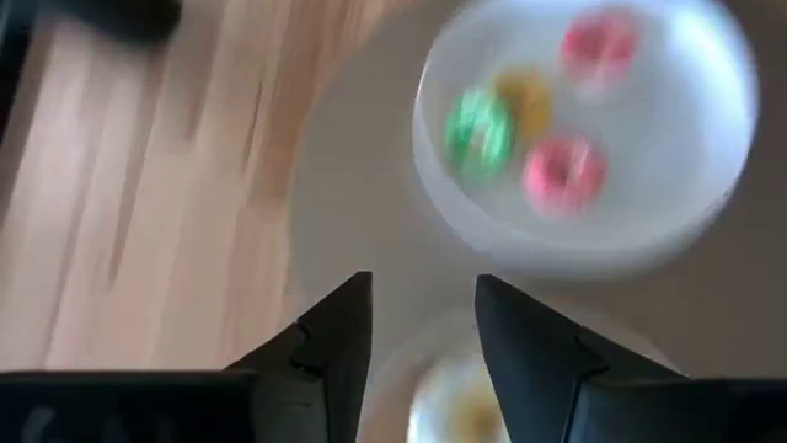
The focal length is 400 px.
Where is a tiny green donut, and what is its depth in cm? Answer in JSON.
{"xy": [480, 123], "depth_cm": 27.3}
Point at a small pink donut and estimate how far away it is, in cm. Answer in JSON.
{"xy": [563, 174], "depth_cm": 25.2}
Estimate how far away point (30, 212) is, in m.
0.324
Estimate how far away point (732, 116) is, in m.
0.235
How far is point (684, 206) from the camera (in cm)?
24.1
